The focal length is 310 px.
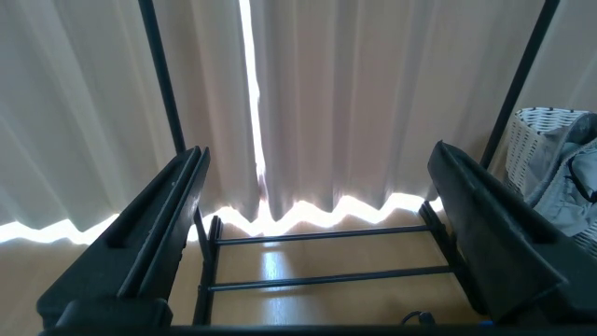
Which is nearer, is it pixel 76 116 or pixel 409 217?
pixel 76 116

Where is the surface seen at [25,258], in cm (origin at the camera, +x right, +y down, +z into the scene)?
(-87.7, 29.6, 98.6)

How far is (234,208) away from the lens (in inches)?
42.33

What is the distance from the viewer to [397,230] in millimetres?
1035

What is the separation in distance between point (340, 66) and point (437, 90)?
0.305m

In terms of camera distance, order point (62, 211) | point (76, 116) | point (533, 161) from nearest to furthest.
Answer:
point (533, 161) < point (76, 116) < point (62, 211)

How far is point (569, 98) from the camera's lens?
0.923 m

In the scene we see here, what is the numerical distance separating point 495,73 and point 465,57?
0.382 feet

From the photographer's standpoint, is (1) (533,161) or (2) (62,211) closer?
(1) (533,161)

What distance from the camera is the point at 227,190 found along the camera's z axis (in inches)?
41.28

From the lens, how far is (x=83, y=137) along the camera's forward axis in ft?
2.921

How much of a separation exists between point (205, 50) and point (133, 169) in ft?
1.410

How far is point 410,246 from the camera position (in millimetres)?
989

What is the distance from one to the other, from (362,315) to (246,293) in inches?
12.87

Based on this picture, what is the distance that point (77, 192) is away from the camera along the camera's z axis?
0.975 meters

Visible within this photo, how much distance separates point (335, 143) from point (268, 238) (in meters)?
0.386

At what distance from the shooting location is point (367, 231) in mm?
1036

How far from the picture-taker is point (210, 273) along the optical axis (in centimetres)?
90.0

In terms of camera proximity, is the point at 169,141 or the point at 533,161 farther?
the point at 169,141

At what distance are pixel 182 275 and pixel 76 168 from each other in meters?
0.467

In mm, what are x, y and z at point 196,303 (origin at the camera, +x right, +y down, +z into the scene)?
(-270, 373, 831)

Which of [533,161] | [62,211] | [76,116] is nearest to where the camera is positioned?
[533,161]

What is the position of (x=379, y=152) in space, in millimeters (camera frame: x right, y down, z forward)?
(270, -48, 977)
